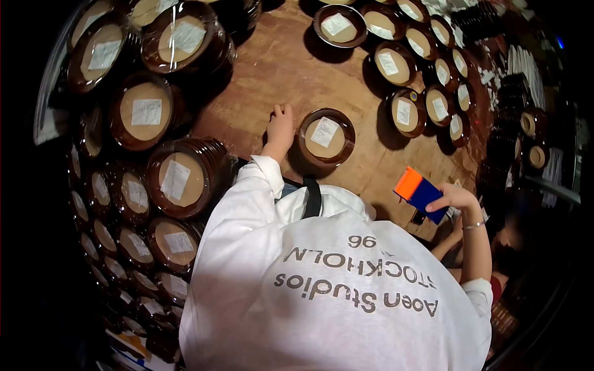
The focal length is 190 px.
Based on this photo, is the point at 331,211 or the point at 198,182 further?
the point at 331,211

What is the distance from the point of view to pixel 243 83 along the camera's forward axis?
0.438 meters

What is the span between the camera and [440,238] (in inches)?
29.49

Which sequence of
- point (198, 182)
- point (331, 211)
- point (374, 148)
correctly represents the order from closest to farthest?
point (198, 182) < point (331, 211) < point (374, 148)

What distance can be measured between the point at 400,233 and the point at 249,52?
22.61 inches

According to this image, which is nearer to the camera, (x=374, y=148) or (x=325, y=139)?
(x=325, y=139)

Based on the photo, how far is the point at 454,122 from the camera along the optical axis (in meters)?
0.532

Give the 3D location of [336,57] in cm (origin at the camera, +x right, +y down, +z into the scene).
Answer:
(8.8, -37.7, 45.3)

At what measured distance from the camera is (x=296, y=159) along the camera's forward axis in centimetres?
52.1

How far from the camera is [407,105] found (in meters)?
0.479

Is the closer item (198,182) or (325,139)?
(198,182)

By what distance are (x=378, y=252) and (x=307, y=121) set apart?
0.320 meters

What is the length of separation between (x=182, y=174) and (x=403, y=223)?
733mm

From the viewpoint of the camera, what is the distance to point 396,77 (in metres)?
0.438

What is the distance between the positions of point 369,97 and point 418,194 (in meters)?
0.335

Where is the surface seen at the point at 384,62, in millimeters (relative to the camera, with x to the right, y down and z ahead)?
(224, -358, 428)

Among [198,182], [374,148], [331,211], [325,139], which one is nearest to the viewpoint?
[198,182]

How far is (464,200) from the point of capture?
28.2cm

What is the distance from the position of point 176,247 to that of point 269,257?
0.263 m

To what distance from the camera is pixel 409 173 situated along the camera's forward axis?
32.8 cm

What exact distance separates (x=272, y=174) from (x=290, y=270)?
204 millimetres

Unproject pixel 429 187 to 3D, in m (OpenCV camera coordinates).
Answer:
(0.246, 0.001, 0.324)

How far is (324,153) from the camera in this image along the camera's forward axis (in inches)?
18.70
